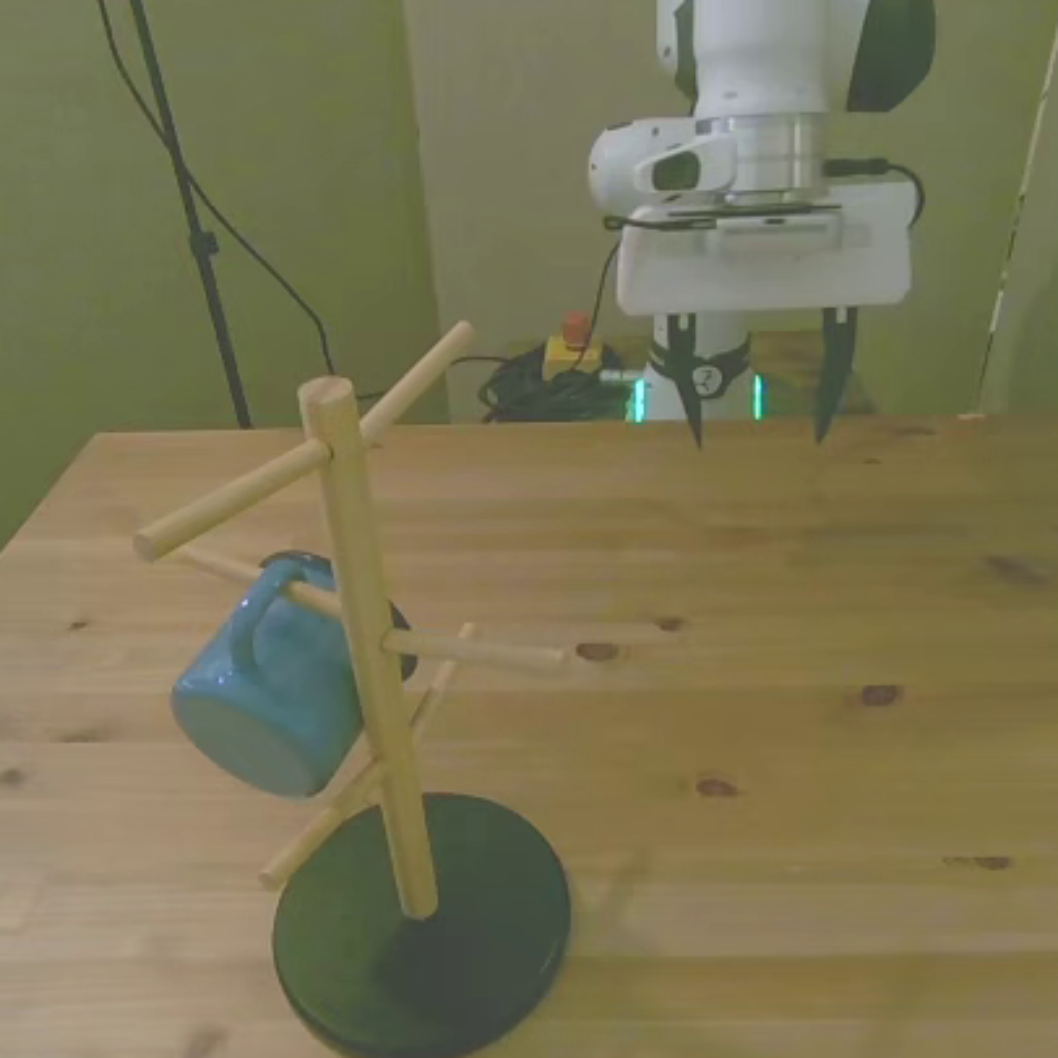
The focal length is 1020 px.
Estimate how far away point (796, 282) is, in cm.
69.8
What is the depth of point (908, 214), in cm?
68.0
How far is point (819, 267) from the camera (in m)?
0.693
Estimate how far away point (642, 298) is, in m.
0.707
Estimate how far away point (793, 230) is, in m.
0.689
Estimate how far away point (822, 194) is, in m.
0.681
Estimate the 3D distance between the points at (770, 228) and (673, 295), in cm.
7.8
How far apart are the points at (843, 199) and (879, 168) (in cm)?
3.4
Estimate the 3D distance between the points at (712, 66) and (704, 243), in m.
0.111
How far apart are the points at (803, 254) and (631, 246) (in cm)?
11.6
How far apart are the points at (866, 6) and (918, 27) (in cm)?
3.8
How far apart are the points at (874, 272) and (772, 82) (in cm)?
14.4
